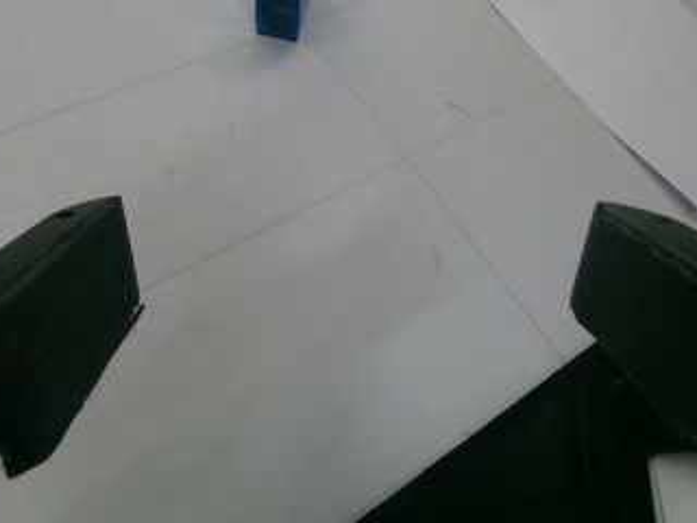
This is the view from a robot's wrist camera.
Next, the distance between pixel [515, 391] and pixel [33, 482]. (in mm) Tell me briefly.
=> Best guess: 163 millimetres.
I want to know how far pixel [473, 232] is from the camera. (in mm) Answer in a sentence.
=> Its depth is about 200 millimetres.
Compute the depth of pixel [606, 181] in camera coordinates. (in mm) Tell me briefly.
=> Around 223 millimetres.
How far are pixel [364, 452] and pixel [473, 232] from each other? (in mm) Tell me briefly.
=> 99 millimetres
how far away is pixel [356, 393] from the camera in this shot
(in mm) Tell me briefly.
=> 166 millimetres.
